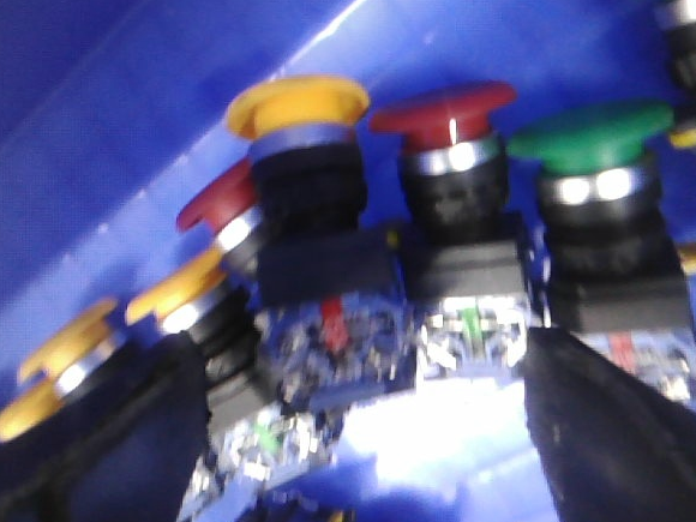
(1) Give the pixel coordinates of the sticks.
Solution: I can't tell, because I don't see any sticks.
(2) Find a green button. Give the pixel, then the depth in centimetres.
Solution: (591, 136), 13.2cm
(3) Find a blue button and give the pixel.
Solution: This photo doesn't show any blue button.
(4) What's the distance to the surface at (304, 489) from the camera position in centimetres? Tell me briefly.
Solution: Approximately 22.2cm.
(5) Does this frame include the red button?
Solution: Yes
(6) I want to know how far the yellow button at (295, 102) is from the camera. (in centimetres) Tell me briefly.
Solution: Roughly 15.5cm.
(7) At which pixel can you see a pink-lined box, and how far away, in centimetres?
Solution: No pink-lined box in view, so I can't say.
